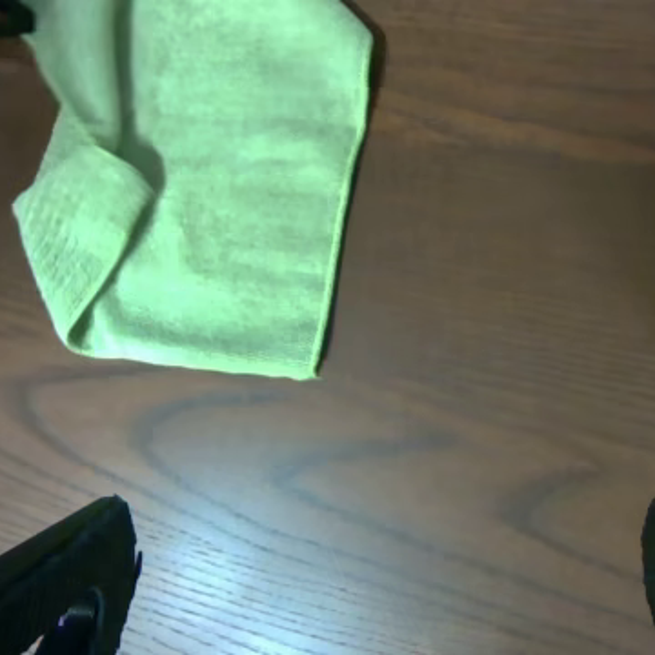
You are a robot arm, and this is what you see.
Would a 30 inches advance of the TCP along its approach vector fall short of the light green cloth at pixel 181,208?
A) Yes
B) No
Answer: B
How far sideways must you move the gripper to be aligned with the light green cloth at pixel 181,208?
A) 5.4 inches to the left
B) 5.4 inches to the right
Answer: A
